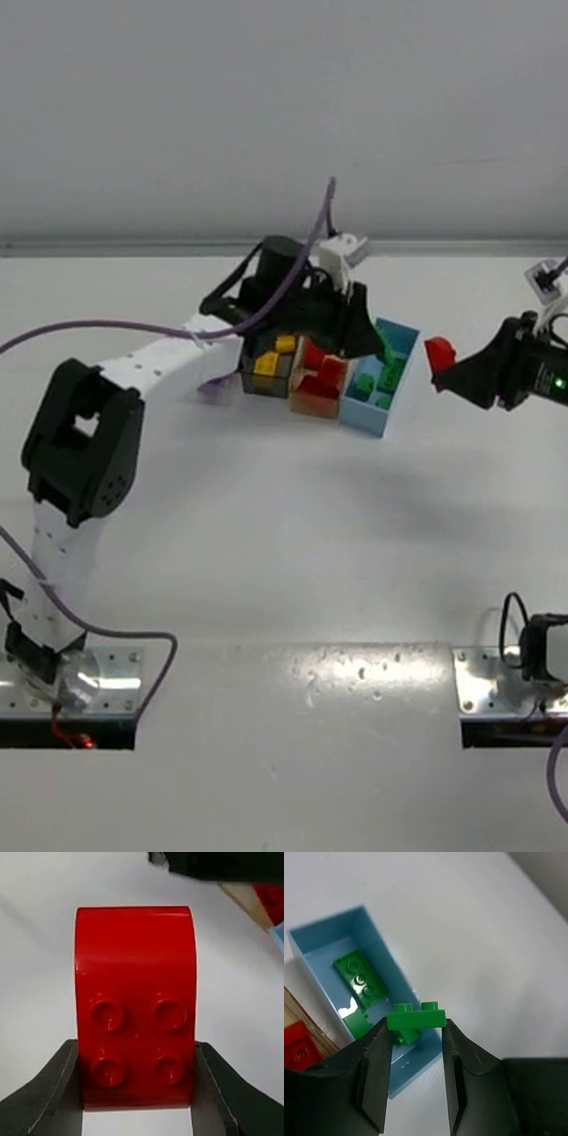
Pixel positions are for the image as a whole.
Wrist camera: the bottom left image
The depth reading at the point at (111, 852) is five hundred ninety-two millimetres.
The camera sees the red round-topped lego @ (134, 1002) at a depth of one hundred twenty-six millimetres.
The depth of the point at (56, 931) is six hundred one millimetres.
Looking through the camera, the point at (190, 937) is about one hundred twenty-six millimetres away.
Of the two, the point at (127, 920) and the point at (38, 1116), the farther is the point at (127, 920).
